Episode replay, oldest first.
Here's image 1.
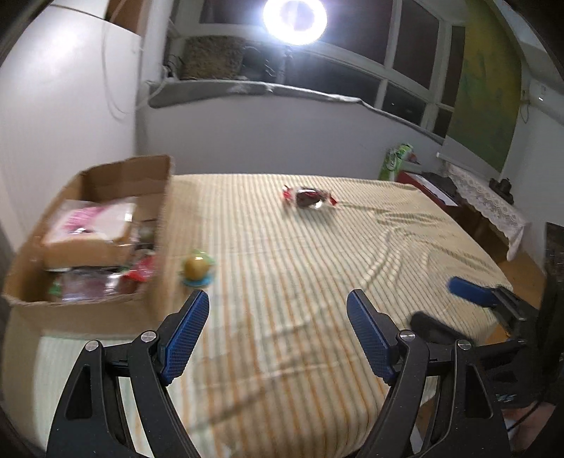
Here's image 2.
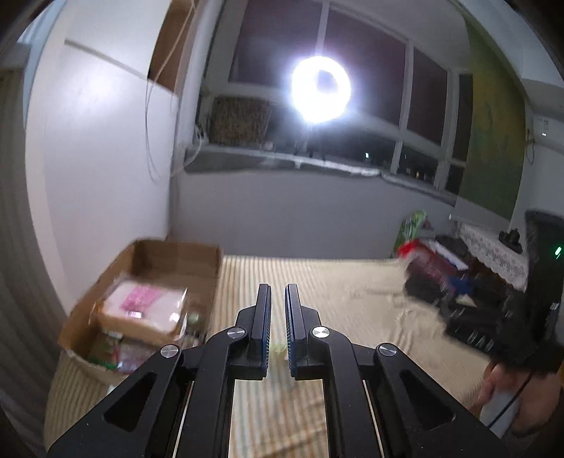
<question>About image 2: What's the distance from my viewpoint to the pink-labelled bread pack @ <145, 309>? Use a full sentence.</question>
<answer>The camera is separated from the pink-labelled bread pack @ <145, 309> by 203 mm.</answer>
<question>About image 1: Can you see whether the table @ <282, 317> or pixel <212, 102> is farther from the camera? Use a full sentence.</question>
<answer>Between the table @ <282, 317> and pixel <212, 102>, the greater distance from the camera belongs to pixel <212, 102>.</answer>
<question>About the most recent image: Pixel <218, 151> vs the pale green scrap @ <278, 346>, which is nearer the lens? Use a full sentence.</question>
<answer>Between pixel <218, 151> and the pale green scrap @ <278, 346>, the one that comes first in depth is the pale green scrap @ <278, 346>.</answer>
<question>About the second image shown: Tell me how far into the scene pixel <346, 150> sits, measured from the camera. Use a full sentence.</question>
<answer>From where the picture was taken, pixel <346, 150> is about 1550 mm away.</answer>
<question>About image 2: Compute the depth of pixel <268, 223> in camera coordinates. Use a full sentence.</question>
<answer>Seen from the camera, pixel <268, 223> lies at a depth of 879 mm.</answer>
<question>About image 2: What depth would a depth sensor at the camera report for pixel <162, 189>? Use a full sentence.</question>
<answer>The distance from the camera to pixel <162, 189> comes out to 614 mm.</answer>
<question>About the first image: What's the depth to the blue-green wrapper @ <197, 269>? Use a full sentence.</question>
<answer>The distance from the camera to the blue-green wrapper @ <197, 269> comes out to 188 mm.</answer>
